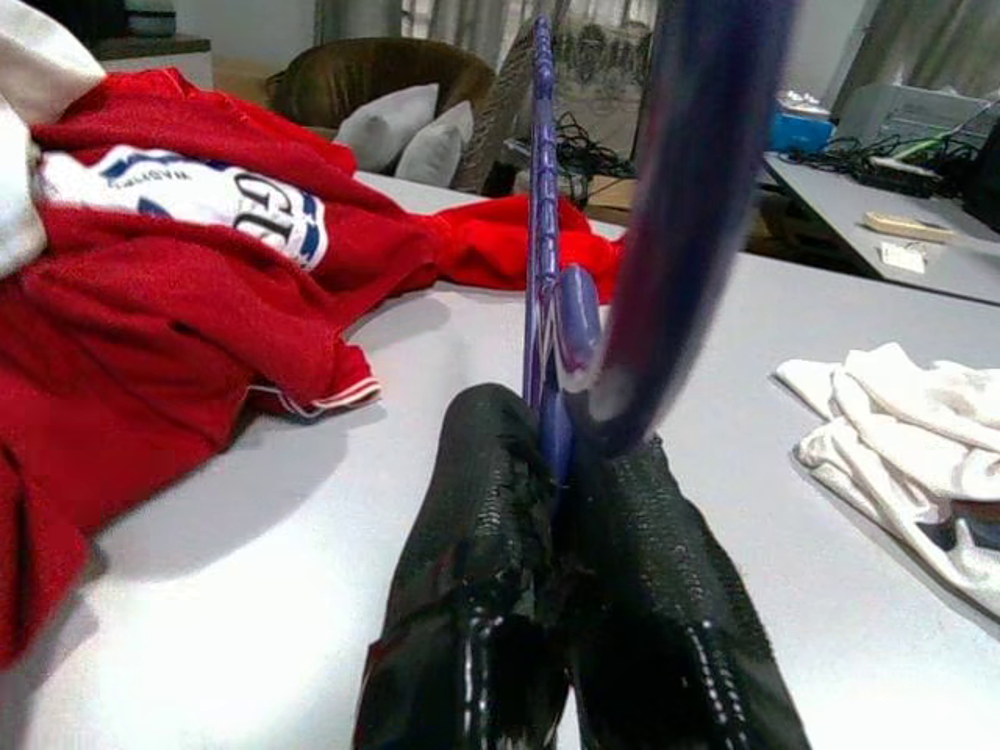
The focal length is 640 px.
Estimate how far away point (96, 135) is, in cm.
33.0
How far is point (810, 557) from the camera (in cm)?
32.5
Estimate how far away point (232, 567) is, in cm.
26.0
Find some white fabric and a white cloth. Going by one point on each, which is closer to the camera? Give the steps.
White fabric: pixel (432, 157), depth: about 135.7 cm
White cloth: pixel (47, 69), depth: about 32.3 cm
Depths: 32.3 < 135.7
Answer: white cloth
